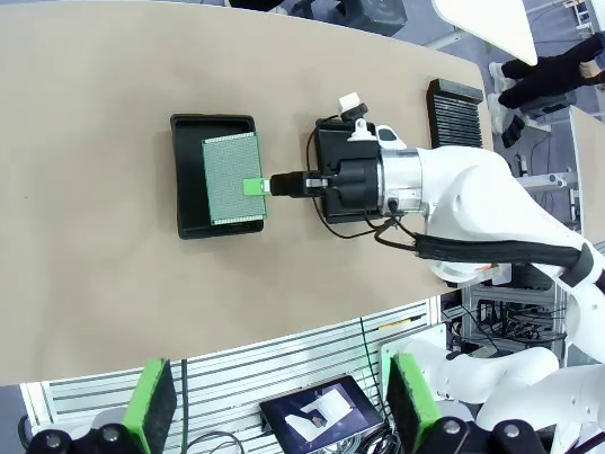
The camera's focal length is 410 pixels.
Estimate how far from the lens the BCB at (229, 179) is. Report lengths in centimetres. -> 55.3 centimetres
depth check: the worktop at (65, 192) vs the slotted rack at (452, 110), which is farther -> The slotted rack
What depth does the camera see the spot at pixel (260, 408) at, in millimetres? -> 822 millimetres
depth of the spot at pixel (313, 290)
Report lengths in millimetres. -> 732 millimetres
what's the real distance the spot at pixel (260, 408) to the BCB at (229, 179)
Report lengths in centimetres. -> 53.2 centimetres
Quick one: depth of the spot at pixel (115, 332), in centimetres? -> 55.3 centimetres
